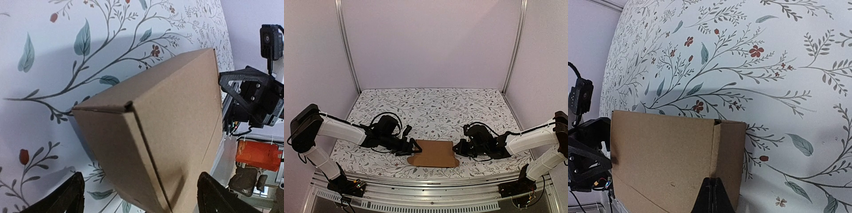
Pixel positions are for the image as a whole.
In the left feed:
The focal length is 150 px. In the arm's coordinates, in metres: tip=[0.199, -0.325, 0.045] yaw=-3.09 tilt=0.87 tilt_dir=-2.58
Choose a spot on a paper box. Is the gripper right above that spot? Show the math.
Paper box: pixel (178, 120)
Where the gripper would land: (141, 182)
Error right in the picture ≈ 0.015 m
Error up in the picture ≈ 0.042 m
Picture right, in the arm's axes = (cos(yaw), sin(yaw)) = (cos(-3.09), sin(-3.09)) = (-0.999, -0.052)
Picture up, in the arm's axes = (-sin(yaw), cos(yaw)) = (0.052, -0.999)
Move = error right · picture right + error up · picture up = 0.015 · (-0.999, -0.052) + 0.042 · (0.052, -0.999) = (-0.013, -0.043) m
New position = tip + move = (0.199, -0.325) + (-0.013, -0.043) = (0.186, -0.368) m
Length of the move = √((-0.013)² + (-0.043)²) = 0.045 m
Lined up (within 0.02 m)? 0.045 ≥ 0.02, so no
